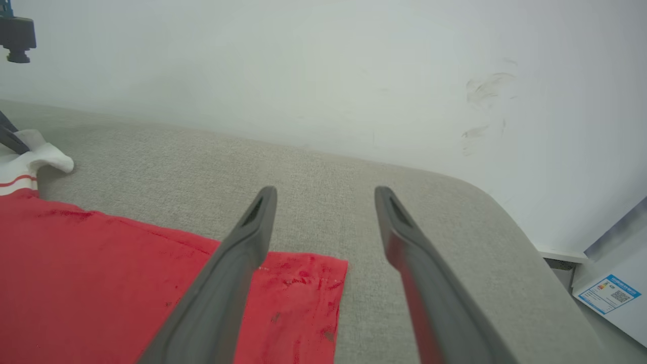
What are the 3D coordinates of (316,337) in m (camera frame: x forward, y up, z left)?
(0.165, -0.107, 0.004)

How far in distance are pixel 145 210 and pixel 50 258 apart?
7.0 centimetres

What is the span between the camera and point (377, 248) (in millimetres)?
238

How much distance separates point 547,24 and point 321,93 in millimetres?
403

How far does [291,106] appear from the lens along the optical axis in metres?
0.52

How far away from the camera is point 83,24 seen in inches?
18.35

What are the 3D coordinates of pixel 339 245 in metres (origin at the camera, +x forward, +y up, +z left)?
(0.232, -0.062, -0.016)

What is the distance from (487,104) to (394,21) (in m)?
0.24

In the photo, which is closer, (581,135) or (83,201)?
(83,201)

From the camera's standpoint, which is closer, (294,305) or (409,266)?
(409,266)

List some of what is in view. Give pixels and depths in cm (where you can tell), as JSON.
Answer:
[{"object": "white wall", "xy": [324, 76], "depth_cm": 48.1}, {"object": "blue label", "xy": [609, 293]}]

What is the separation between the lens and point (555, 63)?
1.408 ft

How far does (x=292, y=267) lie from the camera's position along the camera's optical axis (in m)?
0.20

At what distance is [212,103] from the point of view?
0.53 meters

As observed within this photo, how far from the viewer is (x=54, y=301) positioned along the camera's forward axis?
0.15m

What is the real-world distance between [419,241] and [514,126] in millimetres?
571

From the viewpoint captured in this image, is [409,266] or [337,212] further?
[337,212]

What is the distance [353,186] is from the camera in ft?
1.03
